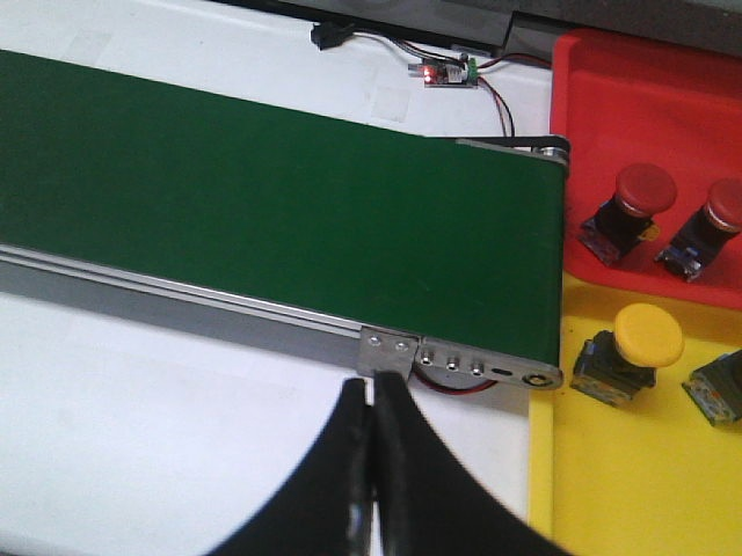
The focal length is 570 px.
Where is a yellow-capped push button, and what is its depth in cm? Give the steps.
Location: (647, 333)
Edges: (615, 335), (682, 335)
Span in pixels = 682 - 615 = 67 px
Real span ≈ 3.7 cm
Depth = focal length · real span / span in pixels = 570 · 3.7 / 67 = 31.5 cm
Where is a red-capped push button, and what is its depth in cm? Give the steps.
Location: (645, 188)
Edges: (616, 189), (676, 189)
Span in pixels = 676 - 616 = 60 px
Real span ≈ 3.7 cm
Depth = focal length · real span / span in pixels = 570 · 3.7 / 60 = 35.1 cm
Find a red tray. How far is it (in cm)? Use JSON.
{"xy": [634, 99], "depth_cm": 51.7}
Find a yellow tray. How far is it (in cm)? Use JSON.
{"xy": [638, 480], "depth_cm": 34.9}
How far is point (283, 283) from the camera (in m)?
0.327
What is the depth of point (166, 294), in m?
0.332
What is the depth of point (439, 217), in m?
0.359
